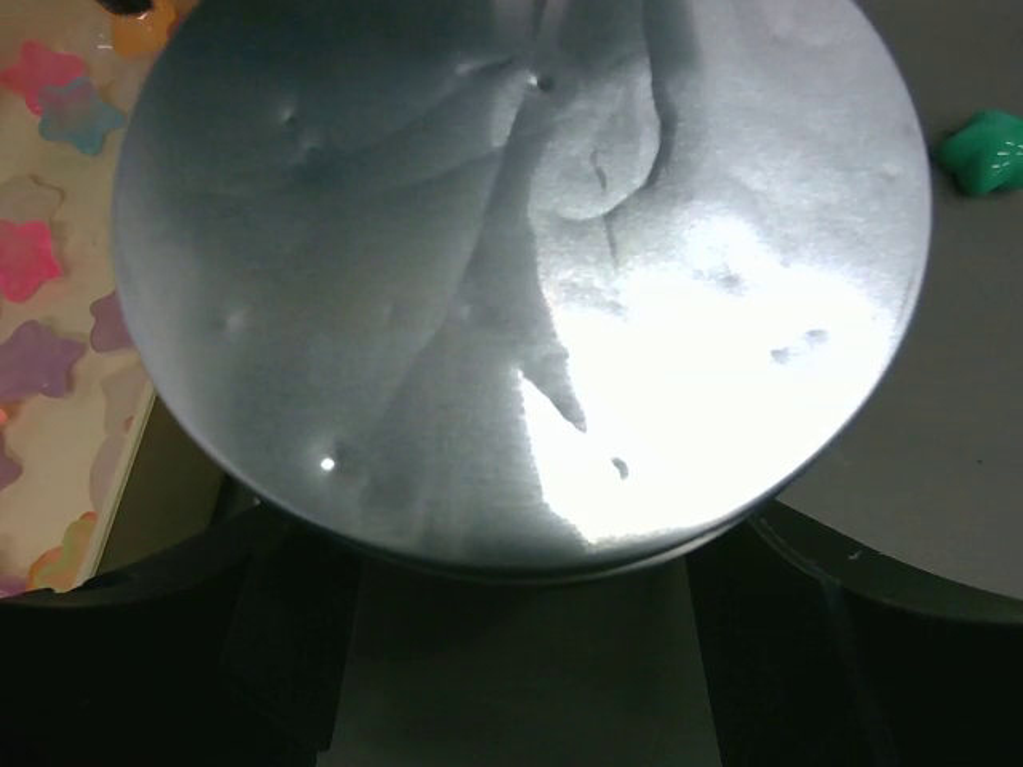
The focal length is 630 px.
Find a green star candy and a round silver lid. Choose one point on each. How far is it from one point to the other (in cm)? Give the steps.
Green star candy: at (982, 155), depth ≈ 16.2 cm
Round silver lid: at (513, 286), depth ≈ 6.1 cm
Difference across the image ≈ 13.2 cm
Depth difference = 16.2 - 6.1 = 10.1 cm
Total distance = √(difference across the image² + depth difference²) = √(13.2² + 10.1²) = 16.6 cm
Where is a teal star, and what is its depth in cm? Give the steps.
Pixel: (80, 120)
Edge pixels: (52, 140), (97, 94)
Size in the image = √((97 - 52)² + (140 - 94)²) = 64 px
Actual size ≈ 1.8 cm
Distance from the camera = focal length · actual size / size in the image = 630 · 1.8 / 64 = 17.7 cm
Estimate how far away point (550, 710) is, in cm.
13.6
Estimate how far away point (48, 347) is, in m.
0.154
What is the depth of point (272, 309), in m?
0.061
